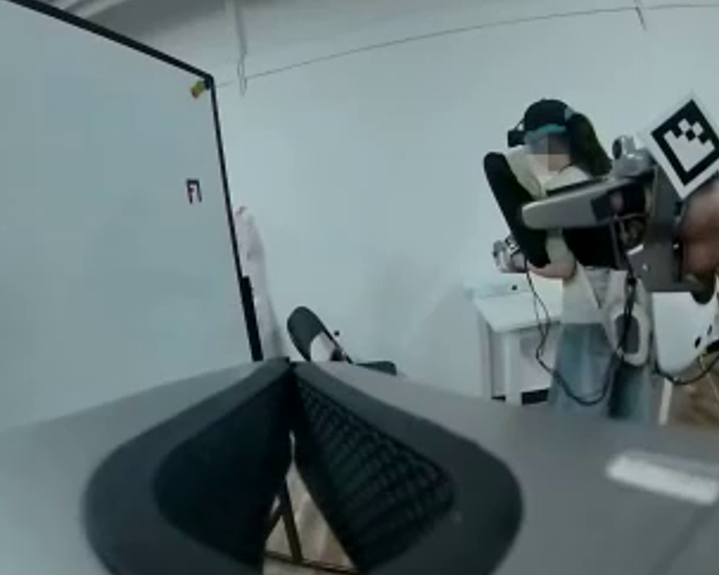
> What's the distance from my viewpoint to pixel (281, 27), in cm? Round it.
The camera is 181 cm from pixel (281, 27).
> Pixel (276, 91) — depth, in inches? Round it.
Its depth is about 75 in.
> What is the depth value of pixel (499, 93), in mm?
Depth: 1812 mm.
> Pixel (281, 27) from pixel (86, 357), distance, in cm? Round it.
Somewhere around 220 cm.
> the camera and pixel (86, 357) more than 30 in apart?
No
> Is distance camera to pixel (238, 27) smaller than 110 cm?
No
